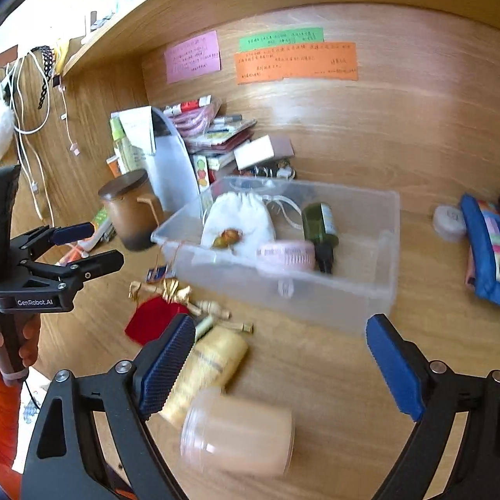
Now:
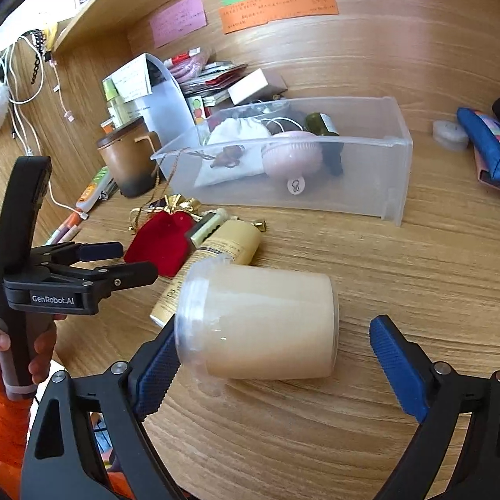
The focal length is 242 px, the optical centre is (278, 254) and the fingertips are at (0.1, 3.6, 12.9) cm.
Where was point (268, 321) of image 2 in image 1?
[245, 449]
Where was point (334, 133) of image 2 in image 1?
[331, 234]
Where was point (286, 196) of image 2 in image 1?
[276, 297]
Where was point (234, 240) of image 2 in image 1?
[224, 352]
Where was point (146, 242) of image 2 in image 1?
[143, 321]
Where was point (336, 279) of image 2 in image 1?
[306, 394]
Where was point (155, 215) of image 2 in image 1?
[154, 298]
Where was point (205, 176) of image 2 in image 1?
[202, 256]
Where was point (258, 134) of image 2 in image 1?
[257, 217]
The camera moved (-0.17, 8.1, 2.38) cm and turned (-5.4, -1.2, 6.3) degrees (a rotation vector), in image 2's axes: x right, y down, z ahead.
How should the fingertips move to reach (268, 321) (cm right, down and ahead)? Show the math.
Match in image 1: (245, 449)
Lens distortion: too large to triangulate
Depth ≈ 9.1 cm
Right of the camera = (x - centre x) × depth / focal length = (268 - 278) × 9.1 / 242 = -0.4 cm
Down from the camera = (y - centre y) × depth / focal length = (321 - 254) × 9.1 / 242 = 2.5 cm
From the fingertips = (right, down, depth) - fingertips = (-0.4, 2.5, 9.1) - (0.1, 3.6, 12.9) = (-0.5, -1.1, -3.8) cm
Between the fingers? no
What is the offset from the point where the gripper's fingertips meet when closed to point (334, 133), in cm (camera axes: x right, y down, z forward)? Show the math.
Match in image 1: (331, 234)
Lens distortion: too large to triangulate
Depth ≈ 24.1 cm
Right of the camera ≈ 6.3 cm
Down from the camera ≈ -13.6 cm
From the fingertips = (right, down, depth) - fingertips = (6.3, -13.6, 24.1) - (0.1, 3.6, 12.9) = (6.2, -17.2, 11.2) cm
Between the fingers? no
